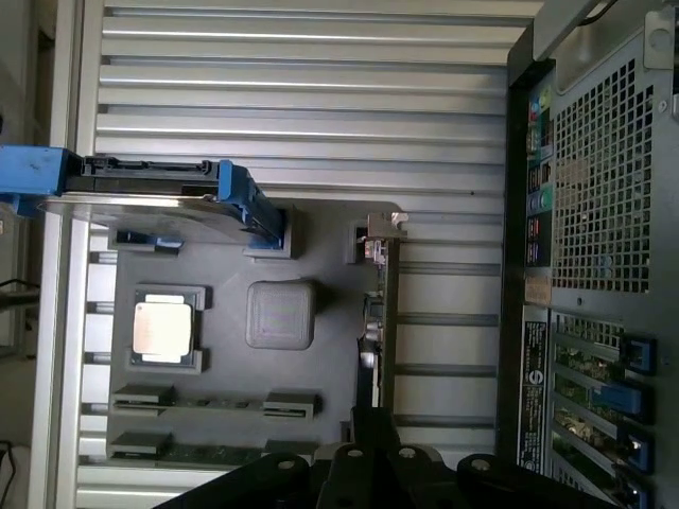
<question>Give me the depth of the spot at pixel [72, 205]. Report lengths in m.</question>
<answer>0.184 m.</answer>
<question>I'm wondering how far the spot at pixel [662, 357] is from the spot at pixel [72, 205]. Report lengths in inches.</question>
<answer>10.3 in.</answer>
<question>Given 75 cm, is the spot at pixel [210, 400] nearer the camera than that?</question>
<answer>Yes.</answer>
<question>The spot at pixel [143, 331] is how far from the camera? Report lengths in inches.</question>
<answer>12.1 in.</answer>
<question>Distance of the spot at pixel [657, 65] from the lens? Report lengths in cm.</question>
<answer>17.2 cm.</answer>
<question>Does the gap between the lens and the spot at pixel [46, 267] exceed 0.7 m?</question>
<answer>No.</answer>
